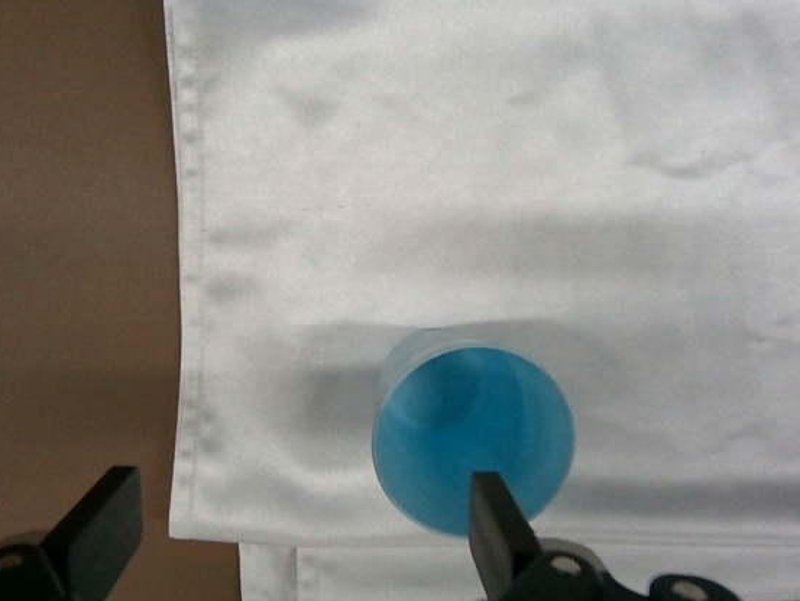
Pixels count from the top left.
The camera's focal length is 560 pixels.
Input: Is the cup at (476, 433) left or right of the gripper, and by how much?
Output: It comes to 7.7 centimeters right.
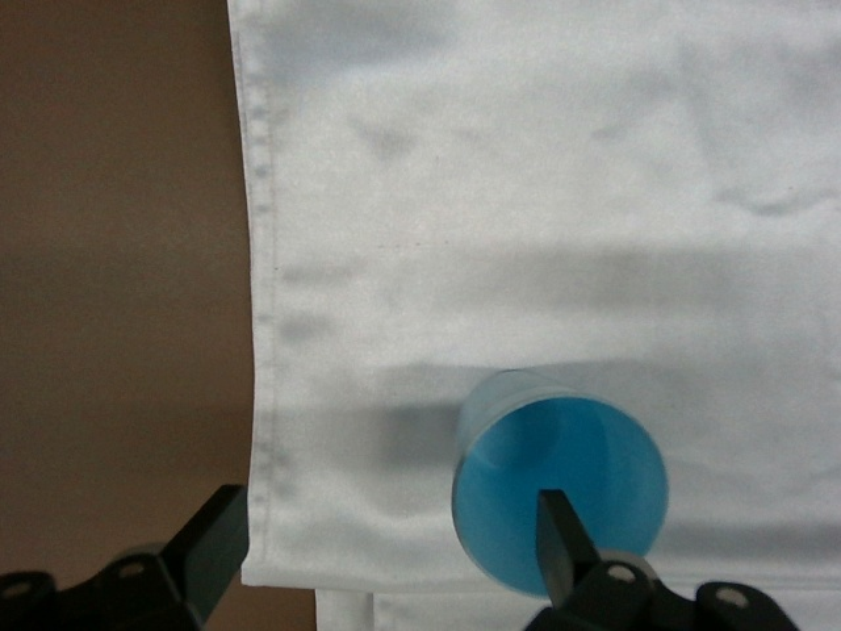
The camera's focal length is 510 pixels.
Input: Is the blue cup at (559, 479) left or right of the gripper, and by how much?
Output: It comes to 7.5 centimeters right.
